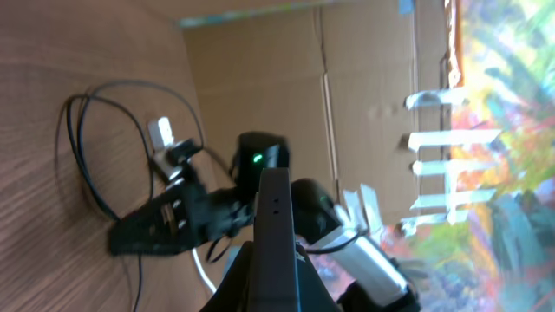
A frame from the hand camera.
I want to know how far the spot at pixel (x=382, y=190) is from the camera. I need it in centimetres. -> 105.2
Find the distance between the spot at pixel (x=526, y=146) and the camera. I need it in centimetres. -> 100.5
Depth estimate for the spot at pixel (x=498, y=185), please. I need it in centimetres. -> 104.9
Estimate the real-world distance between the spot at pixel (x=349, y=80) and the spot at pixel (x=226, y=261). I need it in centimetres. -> 75.8
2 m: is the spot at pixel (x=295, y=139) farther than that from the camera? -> Nope
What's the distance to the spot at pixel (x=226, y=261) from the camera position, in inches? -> 39.4
